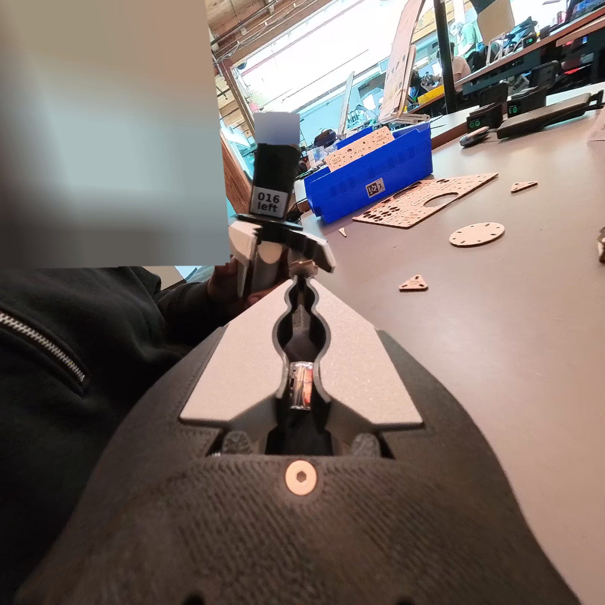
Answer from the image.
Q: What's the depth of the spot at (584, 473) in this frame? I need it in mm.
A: About 111 mm.
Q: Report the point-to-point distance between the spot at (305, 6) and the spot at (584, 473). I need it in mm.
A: About 7073 mm.
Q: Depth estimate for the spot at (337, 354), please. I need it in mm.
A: About 84 mm.
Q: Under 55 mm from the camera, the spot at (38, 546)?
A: No.
